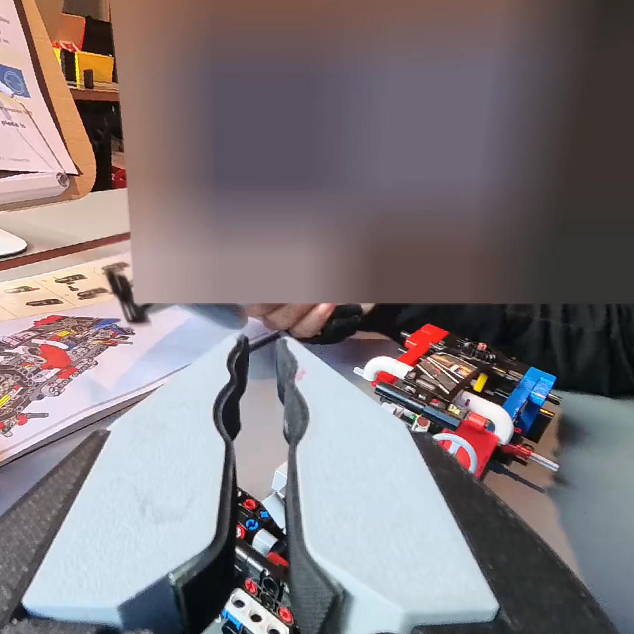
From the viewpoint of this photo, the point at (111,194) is 695 mm away.
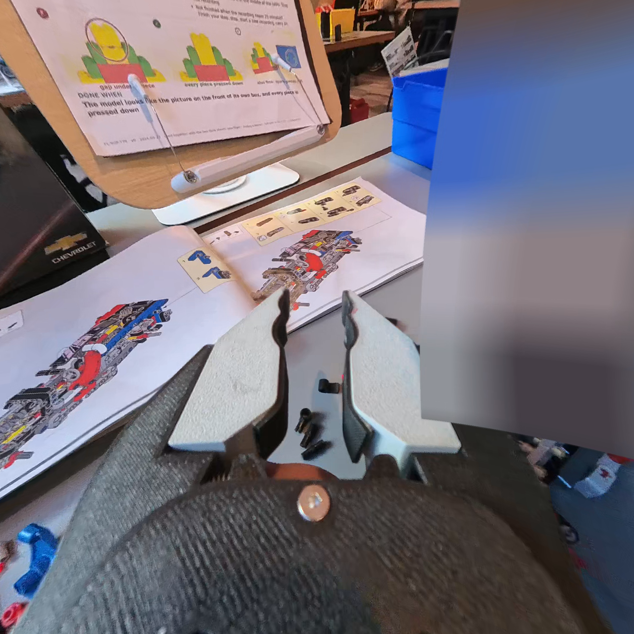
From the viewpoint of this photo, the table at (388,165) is 450 mm away.
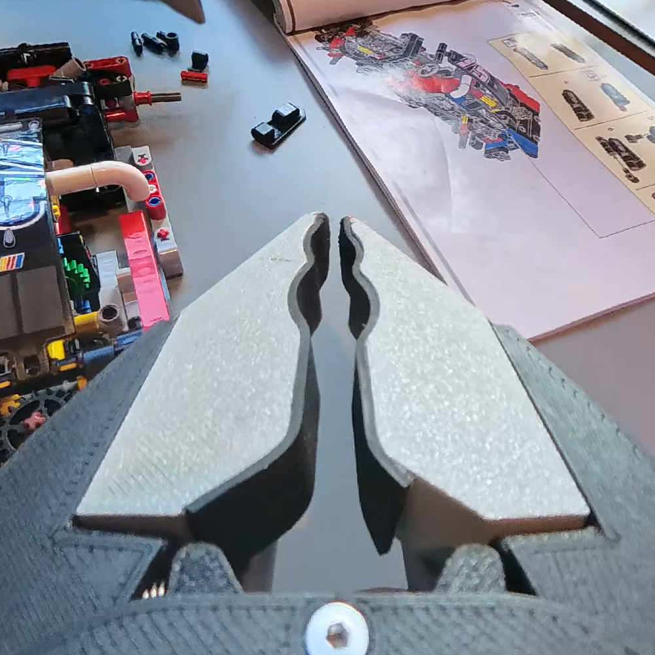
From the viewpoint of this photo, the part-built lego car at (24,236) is 150 mm away.
